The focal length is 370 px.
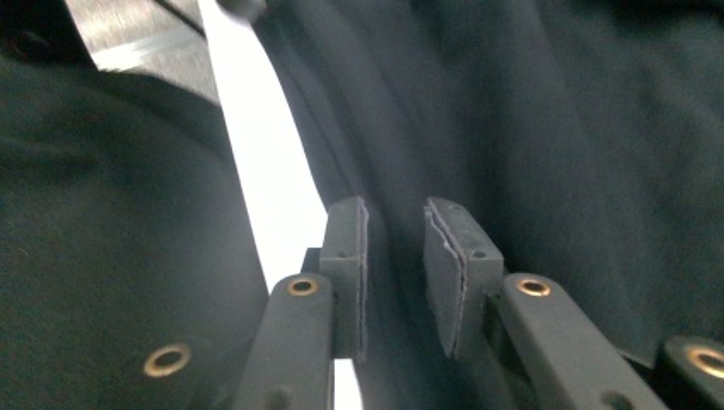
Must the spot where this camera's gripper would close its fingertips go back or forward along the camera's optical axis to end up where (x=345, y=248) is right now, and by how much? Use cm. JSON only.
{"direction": "back", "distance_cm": 3.4}

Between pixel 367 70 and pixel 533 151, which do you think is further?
pixel 367 70

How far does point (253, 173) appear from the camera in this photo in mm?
145

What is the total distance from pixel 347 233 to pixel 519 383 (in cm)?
4.5

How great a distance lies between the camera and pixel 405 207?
5.54 inches

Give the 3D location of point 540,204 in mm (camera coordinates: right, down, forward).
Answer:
(65, 0, 134)

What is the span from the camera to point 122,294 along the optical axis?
18.2cm

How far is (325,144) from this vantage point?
0.503ft

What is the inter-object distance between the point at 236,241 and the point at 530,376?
0.17 metres

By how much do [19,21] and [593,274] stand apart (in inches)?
17.06

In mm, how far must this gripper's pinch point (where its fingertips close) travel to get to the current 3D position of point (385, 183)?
37

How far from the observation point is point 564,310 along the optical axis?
6.3 cm

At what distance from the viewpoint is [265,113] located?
157 mm

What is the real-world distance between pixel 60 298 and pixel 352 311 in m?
0.17

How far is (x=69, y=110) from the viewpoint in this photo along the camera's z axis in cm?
23.1

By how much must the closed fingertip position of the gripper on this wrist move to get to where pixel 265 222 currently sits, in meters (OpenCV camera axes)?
(-0.043, 0.000, 0.020)

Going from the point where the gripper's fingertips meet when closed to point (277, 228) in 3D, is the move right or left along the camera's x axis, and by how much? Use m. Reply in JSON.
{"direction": "left", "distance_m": 0.038}

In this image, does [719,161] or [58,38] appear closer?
[719,161]

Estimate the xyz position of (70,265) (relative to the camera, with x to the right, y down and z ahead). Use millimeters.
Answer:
(-145, 31, 184)

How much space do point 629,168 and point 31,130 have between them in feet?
1.02

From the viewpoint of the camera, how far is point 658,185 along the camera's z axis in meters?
0.14

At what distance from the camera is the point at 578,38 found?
17.4 centimetres

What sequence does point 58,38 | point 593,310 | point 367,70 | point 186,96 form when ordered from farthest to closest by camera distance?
point 58,38 > point 186,96 > point 367,70 > point 593,310

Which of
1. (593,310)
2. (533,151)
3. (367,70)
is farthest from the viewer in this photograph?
(367,70)

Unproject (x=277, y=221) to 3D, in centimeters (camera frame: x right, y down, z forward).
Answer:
(-3.0, 0.6, 13.3)

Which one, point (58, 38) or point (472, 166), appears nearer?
point (472, 166)

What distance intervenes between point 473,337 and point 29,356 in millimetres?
192
